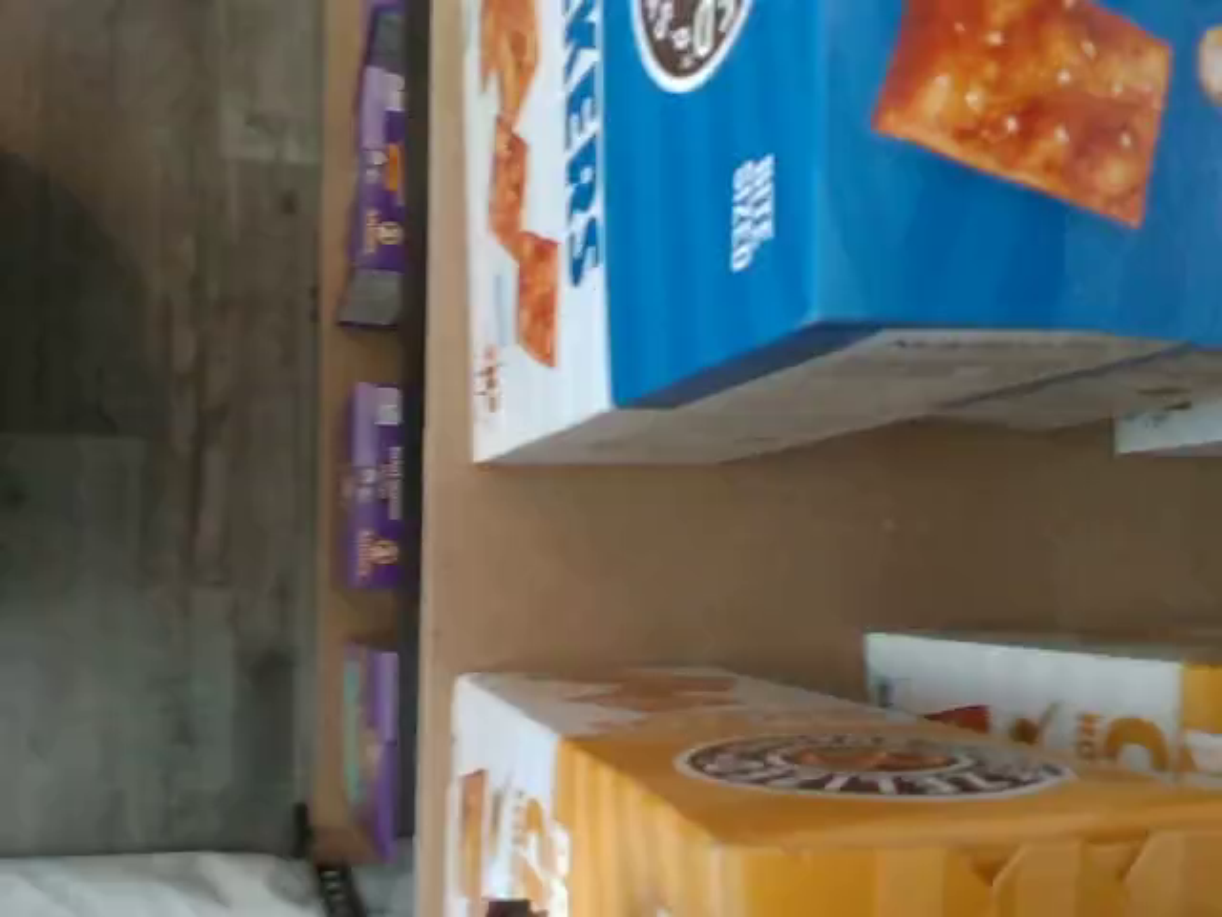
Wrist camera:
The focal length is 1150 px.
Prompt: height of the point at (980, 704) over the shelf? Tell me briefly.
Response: It's 0.061 meters up.

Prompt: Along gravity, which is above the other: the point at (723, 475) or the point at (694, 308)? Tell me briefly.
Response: The point at (694, 308) is higher.

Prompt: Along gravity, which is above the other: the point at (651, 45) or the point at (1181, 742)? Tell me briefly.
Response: It's the point at (651, 45).

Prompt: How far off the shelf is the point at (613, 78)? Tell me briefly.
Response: It's 0.140 meters up.

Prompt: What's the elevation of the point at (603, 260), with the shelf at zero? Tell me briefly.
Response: Its height is 0.133 meters.

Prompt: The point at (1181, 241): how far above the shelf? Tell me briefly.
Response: Its height is 0.218 meters.

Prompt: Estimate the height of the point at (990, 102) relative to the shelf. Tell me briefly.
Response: It's 0.218 meters up.

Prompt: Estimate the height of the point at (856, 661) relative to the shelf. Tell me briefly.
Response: It's 0.000 meters up.

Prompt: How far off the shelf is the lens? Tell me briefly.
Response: The camera is at 0.325 meters.

